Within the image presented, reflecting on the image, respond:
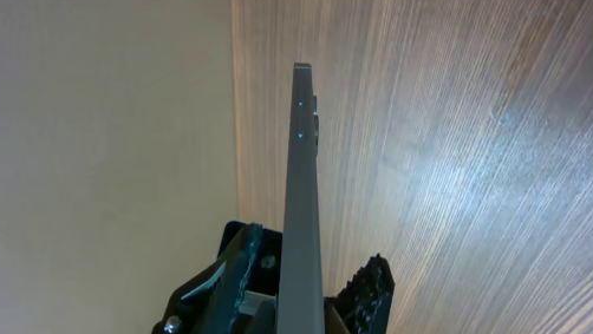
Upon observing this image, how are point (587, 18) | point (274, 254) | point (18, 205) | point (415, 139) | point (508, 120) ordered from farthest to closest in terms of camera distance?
point (18, 205) → point (415, 139) → point (508, 120) → point (587, 18) → point (274, 254)

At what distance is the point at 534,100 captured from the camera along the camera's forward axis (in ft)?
1.01

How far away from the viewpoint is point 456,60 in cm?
34.1

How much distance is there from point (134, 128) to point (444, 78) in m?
0.40

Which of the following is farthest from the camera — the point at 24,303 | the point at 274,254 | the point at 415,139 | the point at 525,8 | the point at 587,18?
the point at 24,303

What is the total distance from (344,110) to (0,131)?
0.38 meters

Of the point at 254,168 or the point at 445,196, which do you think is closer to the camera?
the point at 445,196

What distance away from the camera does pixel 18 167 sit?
43.9cm

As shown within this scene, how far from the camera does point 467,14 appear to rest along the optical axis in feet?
1.05

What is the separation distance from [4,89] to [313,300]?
0.46m

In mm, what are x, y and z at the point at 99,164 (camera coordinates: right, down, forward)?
(-263, -3, 513)

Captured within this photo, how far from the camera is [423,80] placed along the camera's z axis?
0.37m

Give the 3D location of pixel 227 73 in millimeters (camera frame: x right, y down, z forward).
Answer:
(-107, -144, 598)

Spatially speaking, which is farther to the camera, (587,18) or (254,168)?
(254,168)

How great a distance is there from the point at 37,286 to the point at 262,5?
1.616 feet

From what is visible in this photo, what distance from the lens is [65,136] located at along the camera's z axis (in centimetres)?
46.2

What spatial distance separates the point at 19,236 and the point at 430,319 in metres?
0.54

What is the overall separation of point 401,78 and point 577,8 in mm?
155

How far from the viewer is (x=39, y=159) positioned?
0.45 meters

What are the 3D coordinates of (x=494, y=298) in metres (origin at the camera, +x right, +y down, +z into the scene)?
(0.217, 0.143, 0.412)

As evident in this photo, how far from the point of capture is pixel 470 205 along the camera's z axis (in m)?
0.39

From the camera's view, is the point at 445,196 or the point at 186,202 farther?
the point at 186,202

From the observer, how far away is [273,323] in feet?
0.25
